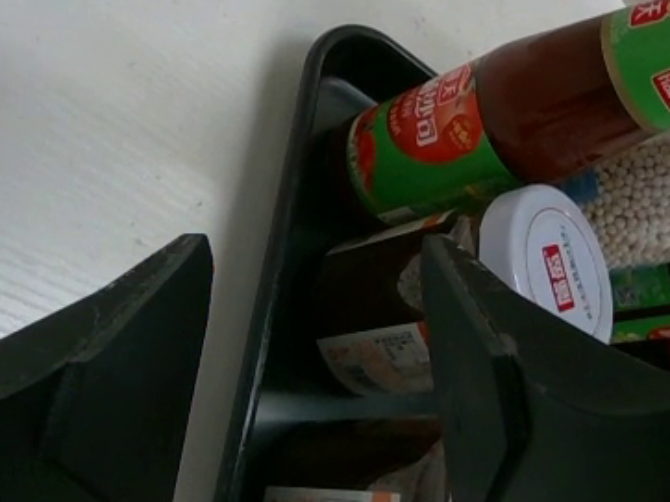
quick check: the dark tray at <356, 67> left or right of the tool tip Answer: right
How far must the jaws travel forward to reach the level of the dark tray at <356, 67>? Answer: 6.2 in
